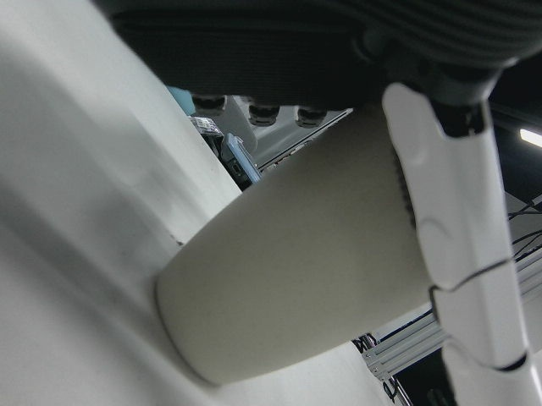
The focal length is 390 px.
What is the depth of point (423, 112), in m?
0.075
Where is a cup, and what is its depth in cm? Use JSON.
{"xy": [296, 279], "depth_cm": 11.4}
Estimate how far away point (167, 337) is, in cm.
14.2
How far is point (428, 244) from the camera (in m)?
0.091
